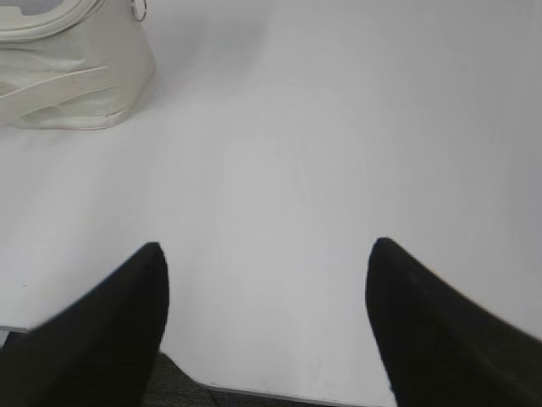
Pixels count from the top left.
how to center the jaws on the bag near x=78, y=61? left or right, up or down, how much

left 17 centimeters and up 2 centimeters

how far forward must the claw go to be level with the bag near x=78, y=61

31 centimeters

